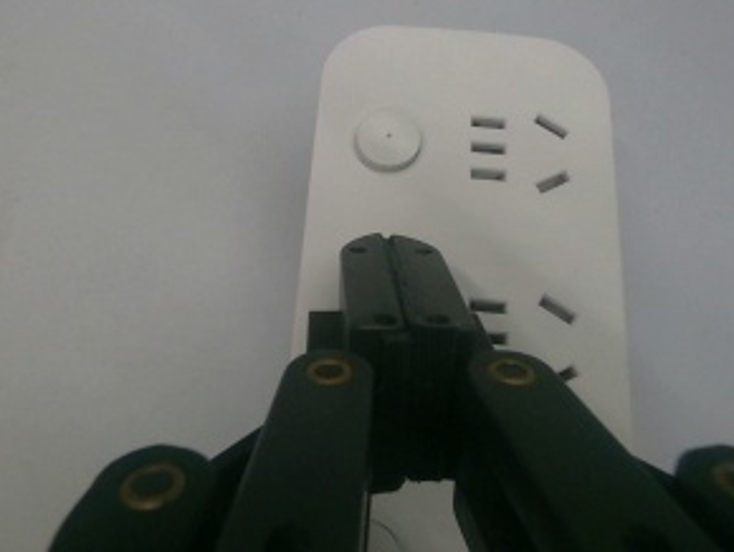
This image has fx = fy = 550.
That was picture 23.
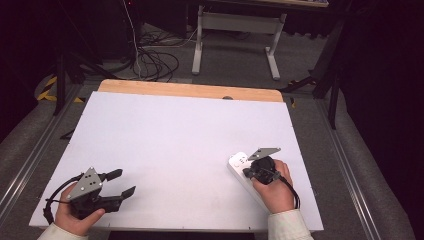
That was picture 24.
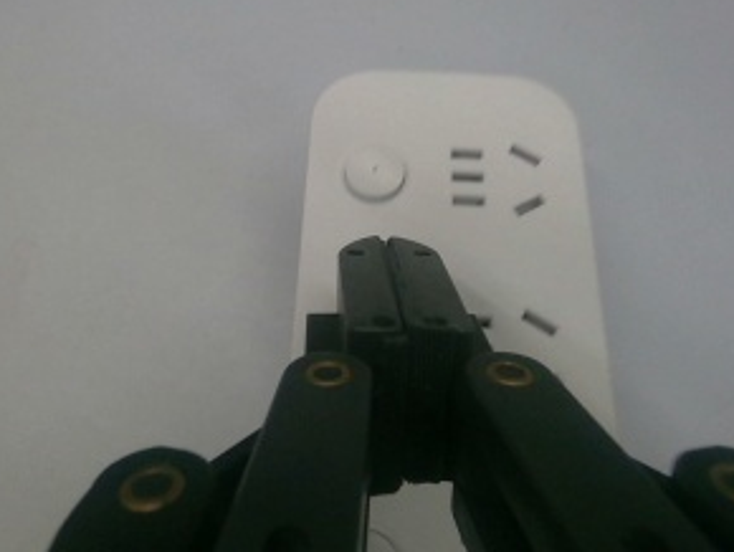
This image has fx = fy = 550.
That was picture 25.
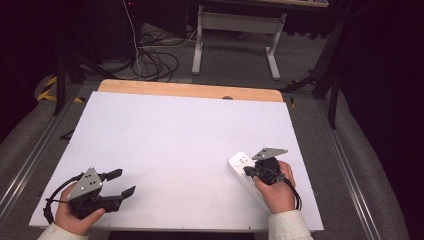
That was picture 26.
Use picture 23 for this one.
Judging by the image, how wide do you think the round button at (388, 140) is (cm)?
Approximately 1.4 cm
